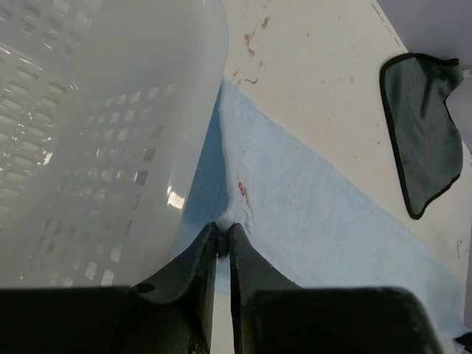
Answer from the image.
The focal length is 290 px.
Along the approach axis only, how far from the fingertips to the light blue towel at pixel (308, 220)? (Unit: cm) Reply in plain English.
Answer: 9.9 centimetres forward.
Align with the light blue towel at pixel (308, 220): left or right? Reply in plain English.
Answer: Looks like right.
